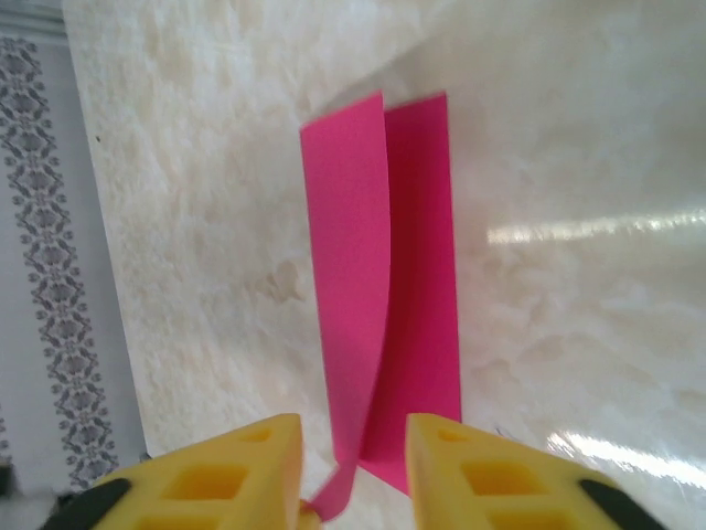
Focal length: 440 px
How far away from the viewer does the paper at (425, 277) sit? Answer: 7.4 in or so.
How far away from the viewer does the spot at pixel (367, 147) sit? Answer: 7.4 in or so.
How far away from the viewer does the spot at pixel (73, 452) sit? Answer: 27.0 in or so.
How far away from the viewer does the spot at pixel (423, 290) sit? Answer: 7.5 in or so.
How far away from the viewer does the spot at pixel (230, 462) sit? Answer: 2.7 in or so.
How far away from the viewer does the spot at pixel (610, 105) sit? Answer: 4.9 in or so.
